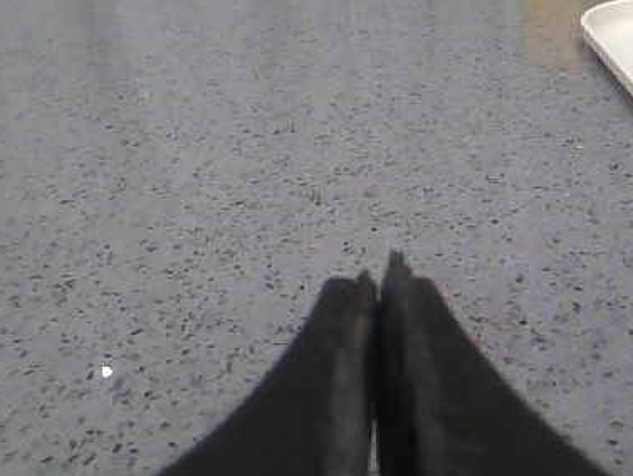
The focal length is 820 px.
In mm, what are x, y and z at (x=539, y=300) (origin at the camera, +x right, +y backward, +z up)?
(65, -238, -18)

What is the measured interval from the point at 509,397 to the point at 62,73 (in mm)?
409

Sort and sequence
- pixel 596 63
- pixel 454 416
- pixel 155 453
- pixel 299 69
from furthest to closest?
pixel 299 69, pixel 596 63, pixel 155 453, pixel 454 416

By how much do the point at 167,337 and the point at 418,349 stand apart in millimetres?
159

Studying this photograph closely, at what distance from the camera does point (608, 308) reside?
231 millimetres

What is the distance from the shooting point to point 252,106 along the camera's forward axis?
1.261 feet

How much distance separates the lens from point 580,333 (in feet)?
0.733

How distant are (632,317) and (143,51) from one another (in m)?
0.332

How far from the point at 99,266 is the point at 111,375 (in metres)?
0.057

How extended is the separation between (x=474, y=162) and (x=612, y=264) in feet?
0.267

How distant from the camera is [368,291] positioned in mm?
114

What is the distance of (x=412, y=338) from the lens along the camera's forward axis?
98mm

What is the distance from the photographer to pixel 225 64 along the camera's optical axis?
1.436ft

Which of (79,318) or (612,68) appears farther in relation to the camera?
(612,68)

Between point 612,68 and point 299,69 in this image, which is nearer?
point 612,68

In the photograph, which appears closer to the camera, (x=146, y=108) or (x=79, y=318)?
(x=79, y=318)

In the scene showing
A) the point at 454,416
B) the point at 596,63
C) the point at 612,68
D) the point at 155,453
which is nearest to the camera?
the point at 454,416

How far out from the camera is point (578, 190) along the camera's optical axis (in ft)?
0.942

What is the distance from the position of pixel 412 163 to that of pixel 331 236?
0.188 ft

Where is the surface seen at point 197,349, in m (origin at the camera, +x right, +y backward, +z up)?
(-0.033, -0.238, -0.030)

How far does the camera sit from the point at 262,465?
2.89 inches

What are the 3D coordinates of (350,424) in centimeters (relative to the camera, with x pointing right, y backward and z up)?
(0.3, -8.1, -1.8)

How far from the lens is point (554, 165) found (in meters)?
0.304
